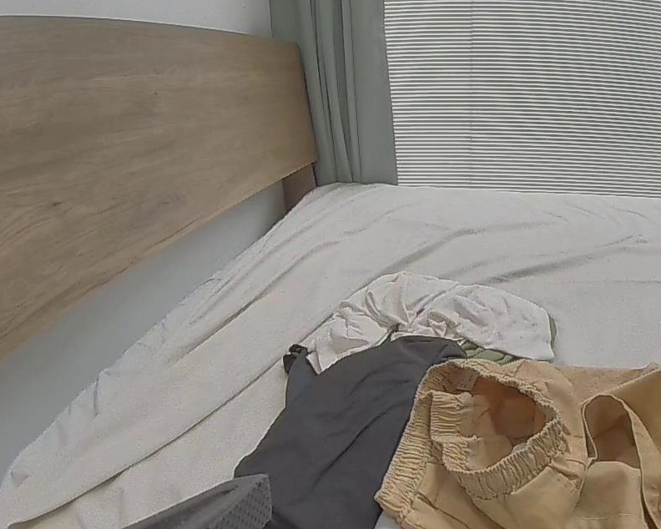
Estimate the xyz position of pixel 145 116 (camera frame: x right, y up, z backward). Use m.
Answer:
(-0.330, 0.251, -0.739)

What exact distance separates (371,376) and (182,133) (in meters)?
0.620

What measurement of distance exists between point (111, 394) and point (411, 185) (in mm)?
1173

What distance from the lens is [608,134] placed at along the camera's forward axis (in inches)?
47.78

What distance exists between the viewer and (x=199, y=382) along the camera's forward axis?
0.571 metres

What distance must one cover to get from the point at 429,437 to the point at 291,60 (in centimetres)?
122.1

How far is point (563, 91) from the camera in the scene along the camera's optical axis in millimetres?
1217

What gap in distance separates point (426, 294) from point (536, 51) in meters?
1.080

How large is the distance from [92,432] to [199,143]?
587 millimetres

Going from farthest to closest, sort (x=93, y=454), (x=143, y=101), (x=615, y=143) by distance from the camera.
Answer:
(x=615, y=143) > (x=143, y=101) > (x=93, y=454)

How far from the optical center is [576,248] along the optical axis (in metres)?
0.806

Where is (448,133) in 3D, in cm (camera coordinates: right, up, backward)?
(38.4, 44.6, -138.9)

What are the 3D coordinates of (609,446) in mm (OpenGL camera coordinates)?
(251, -176, -327)

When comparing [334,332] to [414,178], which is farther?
[414,178]

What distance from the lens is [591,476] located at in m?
0.303

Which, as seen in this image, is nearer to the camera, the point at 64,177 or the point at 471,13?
the point at 64,177

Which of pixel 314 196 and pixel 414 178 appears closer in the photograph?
pixel 314 196

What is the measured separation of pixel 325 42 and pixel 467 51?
0.461 meters

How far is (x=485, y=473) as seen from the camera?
11.61 inches

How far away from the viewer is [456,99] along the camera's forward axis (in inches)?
52.90

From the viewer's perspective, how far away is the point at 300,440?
406 millimetres

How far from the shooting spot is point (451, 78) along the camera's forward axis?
132.6cm

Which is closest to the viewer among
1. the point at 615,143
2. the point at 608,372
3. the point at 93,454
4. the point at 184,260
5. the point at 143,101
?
the point at 608,372
